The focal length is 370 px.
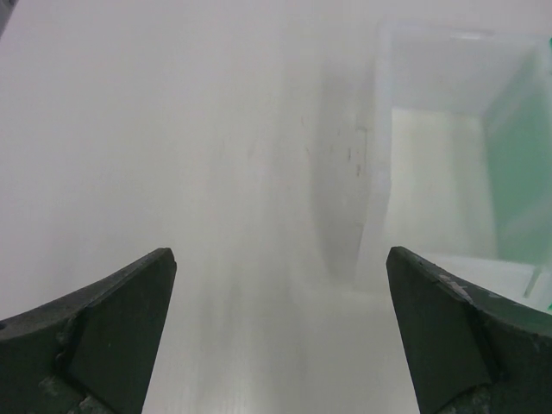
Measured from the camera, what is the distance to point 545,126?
230mm

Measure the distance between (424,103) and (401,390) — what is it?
8.99 inches

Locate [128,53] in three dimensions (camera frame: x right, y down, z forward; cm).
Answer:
(-14.0, -14.6, 35.5)

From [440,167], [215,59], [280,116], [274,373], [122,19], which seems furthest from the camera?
[122,19]

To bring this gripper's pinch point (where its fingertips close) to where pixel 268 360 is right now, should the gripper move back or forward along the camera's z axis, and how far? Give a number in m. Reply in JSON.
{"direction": "forward", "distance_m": 0.086}

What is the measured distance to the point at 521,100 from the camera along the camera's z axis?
263 mm

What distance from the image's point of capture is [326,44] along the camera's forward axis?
0.357 metres

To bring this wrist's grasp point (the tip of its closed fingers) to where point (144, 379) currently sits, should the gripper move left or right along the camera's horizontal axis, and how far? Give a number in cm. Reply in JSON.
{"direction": "left", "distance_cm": 4.3}

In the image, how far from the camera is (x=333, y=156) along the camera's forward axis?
301mm

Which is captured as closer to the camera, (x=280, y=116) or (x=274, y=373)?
(x=274, y=373)

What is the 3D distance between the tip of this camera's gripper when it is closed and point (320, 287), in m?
0.115

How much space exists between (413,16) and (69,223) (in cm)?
37.1

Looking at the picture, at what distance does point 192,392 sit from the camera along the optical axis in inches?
8.96

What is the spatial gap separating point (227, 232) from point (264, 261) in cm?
3.5

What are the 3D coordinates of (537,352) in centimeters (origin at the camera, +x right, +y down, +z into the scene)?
(4.4, 2.4, 6.0)

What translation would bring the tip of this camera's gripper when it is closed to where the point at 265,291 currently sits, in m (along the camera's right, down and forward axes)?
(-0.009, 0.039, 0.105)

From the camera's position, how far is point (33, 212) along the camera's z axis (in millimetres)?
283

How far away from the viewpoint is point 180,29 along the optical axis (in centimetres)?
36.9

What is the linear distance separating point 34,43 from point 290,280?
13.32 inches

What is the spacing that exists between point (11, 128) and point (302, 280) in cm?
27.5

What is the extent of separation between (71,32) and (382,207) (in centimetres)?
35.2

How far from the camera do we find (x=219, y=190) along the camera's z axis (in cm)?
28.9

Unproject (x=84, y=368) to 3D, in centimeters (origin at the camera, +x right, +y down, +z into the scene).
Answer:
(-4.2, 3.6, 8.3)

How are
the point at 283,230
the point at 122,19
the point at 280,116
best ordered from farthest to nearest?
1. the point at 122,19
2. the point at 280,116
3. the point at 283,230

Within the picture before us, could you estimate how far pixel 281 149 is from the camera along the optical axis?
30.4 cm

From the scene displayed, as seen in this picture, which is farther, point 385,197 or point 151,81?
point 151,81

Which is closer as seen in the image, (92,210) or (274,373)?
(274,373)
